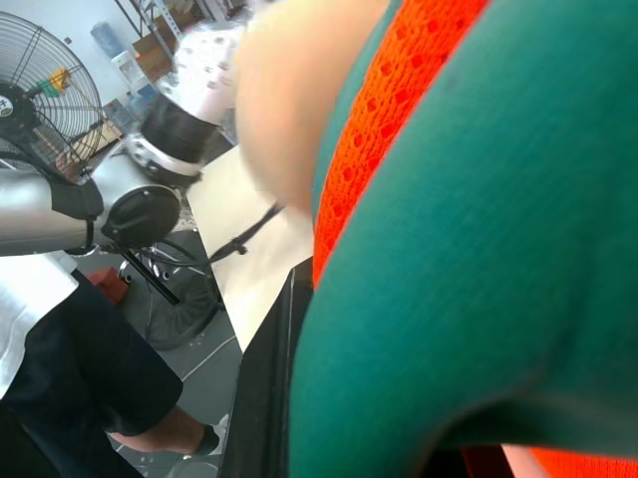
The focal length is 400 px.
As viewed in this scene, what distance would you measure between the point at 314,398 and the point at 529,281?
0.032m

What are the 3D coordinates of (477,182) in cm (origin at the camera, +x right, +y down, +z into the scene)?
(2.0, -0.7, 4.9)

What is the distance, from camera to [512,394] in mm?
57

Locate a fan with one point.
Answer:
(40, 94)

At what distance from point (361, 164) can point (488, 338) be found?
33 mm

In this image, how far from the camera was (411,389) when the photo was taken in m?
0.051

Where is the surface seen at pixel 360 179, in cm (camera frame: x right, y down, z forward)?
(0.8, -1.0, 6.6)

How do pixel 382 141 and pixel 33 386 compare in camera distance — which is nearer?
pixel 382 141

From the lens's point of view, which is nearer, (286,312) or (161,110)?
(286,312)

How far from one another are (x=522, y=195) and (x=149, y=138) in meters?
0.319

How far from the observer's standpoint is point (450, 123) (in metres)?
0.050

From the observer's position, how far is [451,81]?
0.051m

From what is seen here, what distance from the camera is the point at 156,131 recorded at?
0.311 m

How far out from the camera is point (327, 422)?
0.052 meters

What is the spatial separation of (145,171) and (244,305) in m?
0.155

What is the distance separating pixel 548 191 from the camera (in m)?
0.048

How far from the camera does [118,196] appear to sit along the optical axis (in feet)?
1.028

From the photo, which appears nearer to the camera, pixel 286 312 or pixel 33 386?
pixel 286 312
